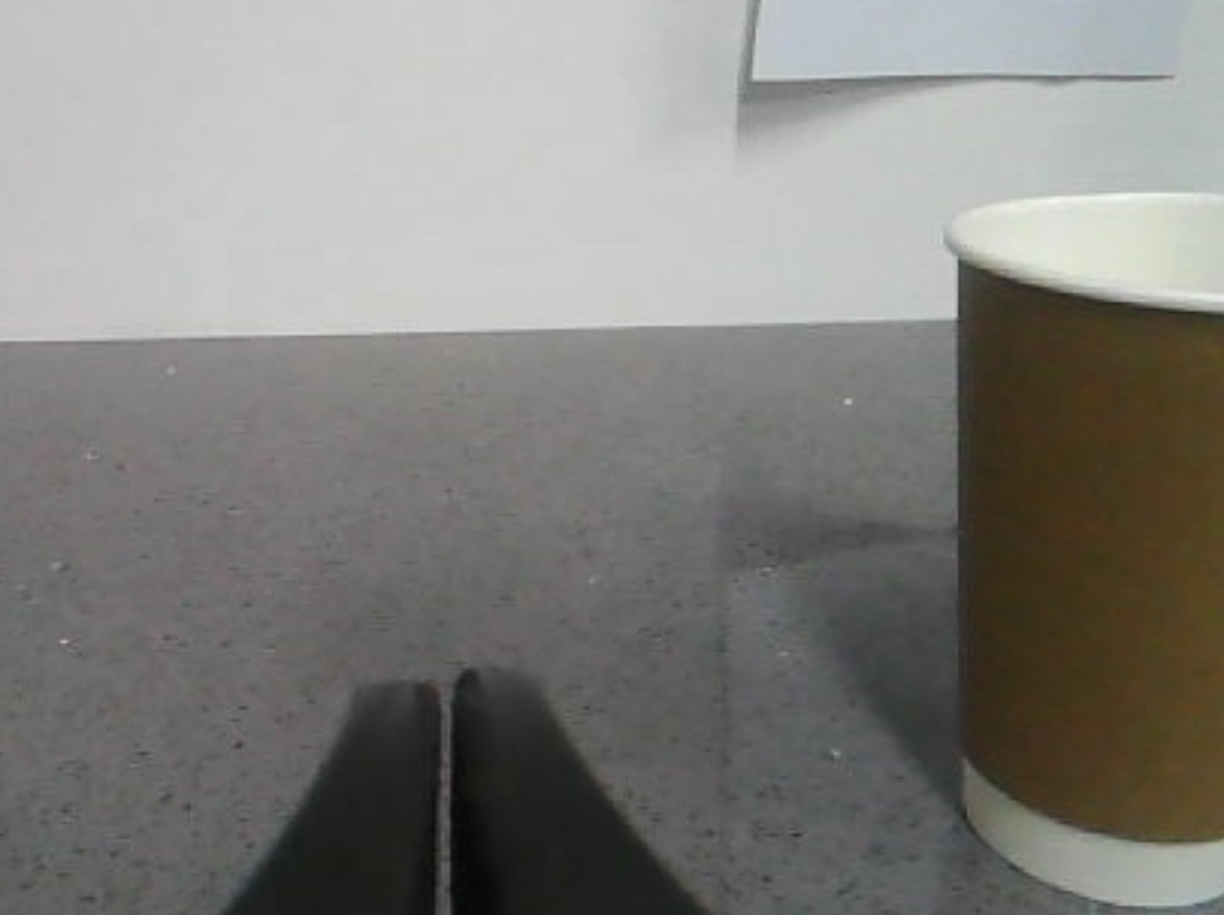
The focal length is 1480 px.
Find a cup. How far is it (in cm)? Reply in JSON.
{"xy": [1162, 554], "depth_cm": 27.7}
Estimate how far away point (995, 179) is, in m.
0.688
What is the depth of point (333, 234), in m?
0.686
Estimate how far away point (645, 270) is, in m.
0.697
